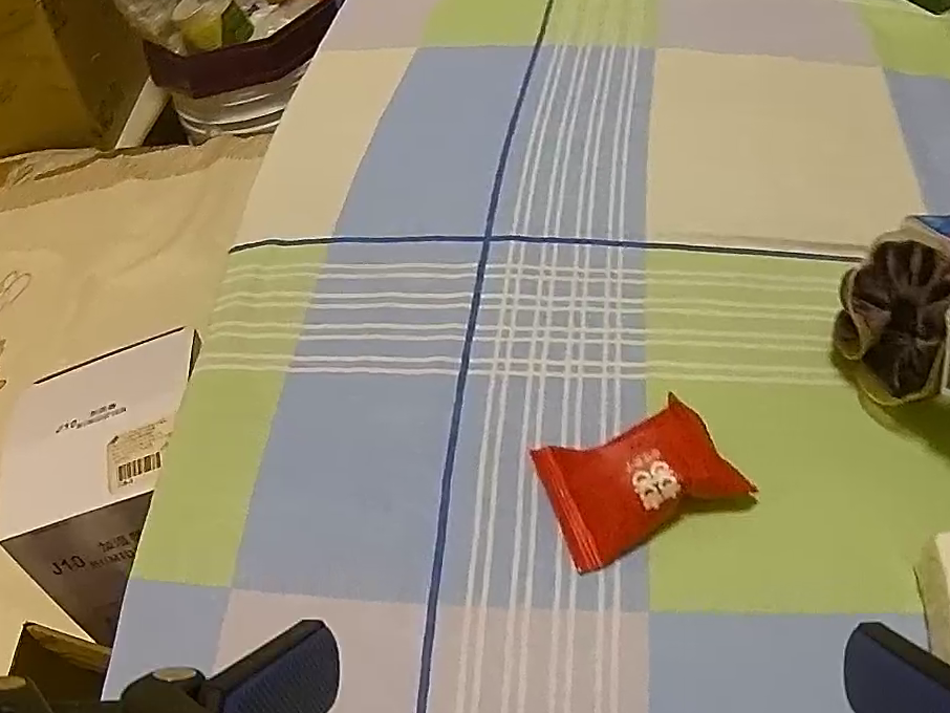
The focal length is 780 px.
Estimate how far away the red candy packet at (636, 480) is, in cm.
26.9
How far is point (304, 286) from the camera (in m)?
0.332
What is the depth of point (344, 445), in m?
0.289
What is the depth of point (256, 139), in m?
0.818
